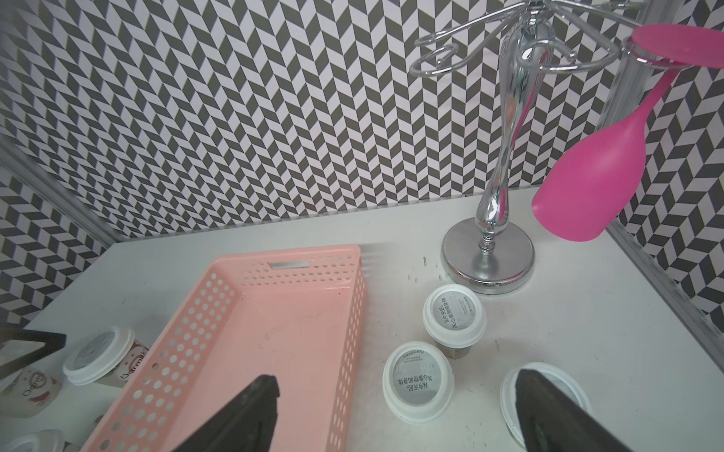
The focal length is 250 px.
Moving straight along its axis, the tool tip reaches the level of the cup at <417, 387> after 10.4 cm.
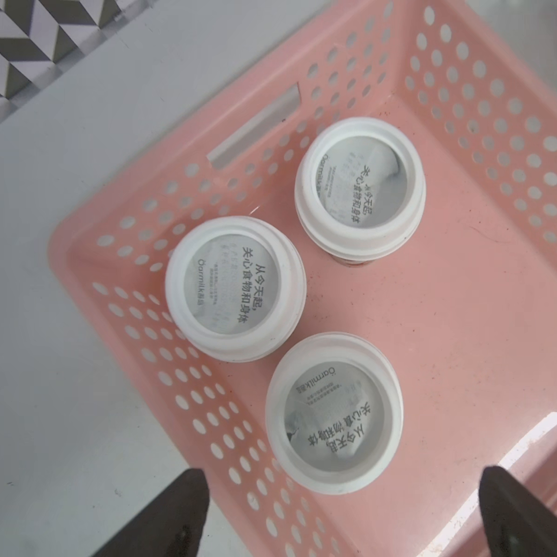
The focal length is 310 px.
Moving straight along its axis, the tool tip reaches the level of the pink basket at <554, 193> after 14.9 cm.
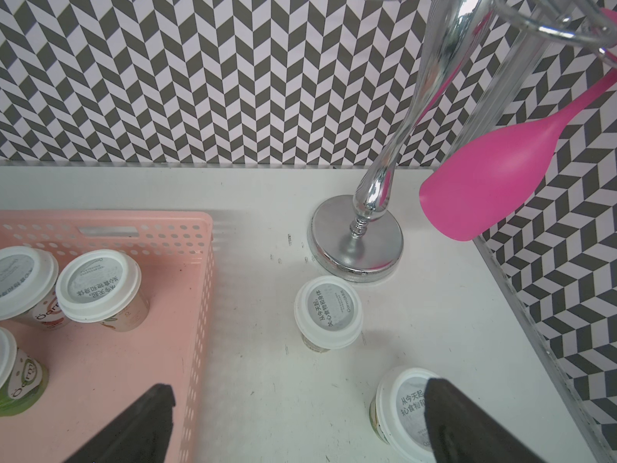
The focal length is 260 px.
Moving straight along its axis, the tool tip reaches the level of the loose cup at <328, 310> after 15.1 cm.
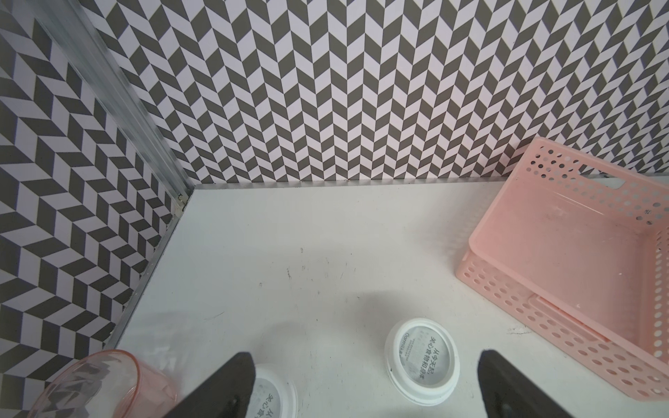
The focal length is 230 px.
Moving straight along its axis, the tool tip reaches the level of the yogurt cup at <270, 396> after 5.3 cm.
